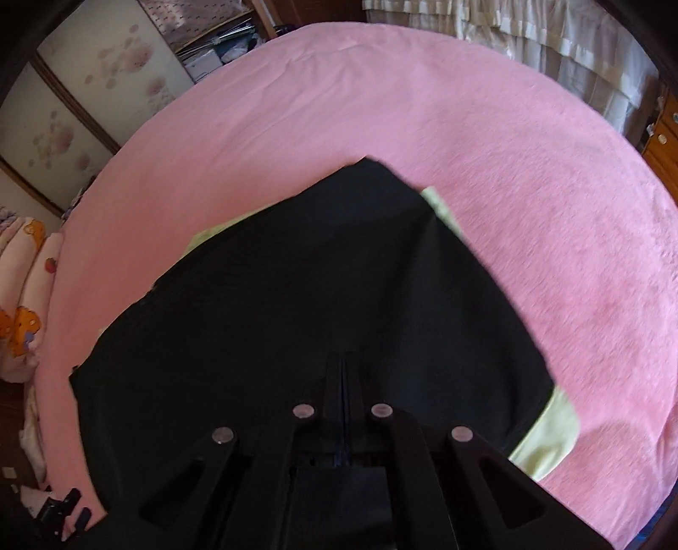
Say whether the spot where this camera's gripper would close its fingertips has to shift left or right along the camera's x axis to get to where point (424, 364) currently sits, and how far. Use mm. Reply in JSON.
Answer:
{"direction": "right", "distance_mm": 50}

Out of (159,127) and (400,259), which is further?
(159,127)

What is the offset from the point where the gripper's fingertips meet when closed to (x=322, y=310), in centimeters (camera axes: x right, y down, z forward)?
(-1.3, -2.4, 4.0)

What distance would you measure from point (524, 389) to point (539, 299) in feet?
0.241

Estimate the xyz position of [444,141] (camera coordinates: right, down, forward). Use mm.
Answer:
(110, -159, 225)

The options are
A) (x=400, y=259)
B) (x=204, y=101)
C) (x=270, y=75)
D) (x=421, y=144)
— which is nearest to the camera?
(x=400, y=259)

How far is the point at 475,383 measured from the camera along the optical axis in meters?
0.138

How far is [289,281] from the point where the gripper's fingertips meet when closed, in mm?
77

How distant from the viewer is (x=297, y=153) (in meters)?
0.272

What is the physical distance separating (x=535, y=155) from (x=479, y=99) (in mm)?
126

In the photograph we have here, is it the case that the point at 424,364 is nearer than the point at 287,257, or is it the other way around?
the point at 424,364

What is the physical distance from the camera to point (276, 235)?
0.652 feet

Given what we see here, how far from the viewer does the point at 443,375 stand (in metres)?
0.143

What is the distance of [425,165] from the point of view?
0.222m

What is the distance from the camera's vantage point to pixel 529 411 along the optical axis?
12.3 cm

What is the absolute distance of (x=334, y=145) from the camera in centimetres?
26.0

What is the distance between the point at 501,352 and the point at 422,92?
0.340 m

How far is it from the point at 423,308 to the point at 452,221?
83 millimetres

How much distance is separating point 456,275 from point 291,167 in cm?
21.1

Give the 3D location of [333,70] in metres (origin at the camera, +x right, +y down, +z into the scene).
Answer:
(-0.012, -0.428, 0.367)

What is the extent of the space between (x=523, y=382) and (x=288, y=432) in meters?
0.150

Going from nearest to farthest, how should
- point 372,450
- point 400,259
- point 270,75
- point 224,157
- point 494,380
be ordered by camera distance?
point 372,450, point 494,380, point 400,259, point 224,157, point 270,75

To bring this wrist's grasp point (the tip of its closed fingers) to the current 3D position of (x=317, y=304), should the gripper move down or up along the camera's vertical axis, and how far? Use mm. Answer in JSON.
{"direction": "up", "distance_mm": 28}

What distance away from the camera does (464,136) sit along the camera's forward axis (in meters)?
0.221

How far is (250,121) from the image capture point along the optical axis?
1.183 feet

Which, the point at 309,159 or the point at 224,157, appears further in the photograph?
the point at 224,157

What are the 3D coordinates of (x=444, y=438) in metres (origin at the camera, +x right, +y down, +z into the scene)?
(0.032, 0.045, 0.066)
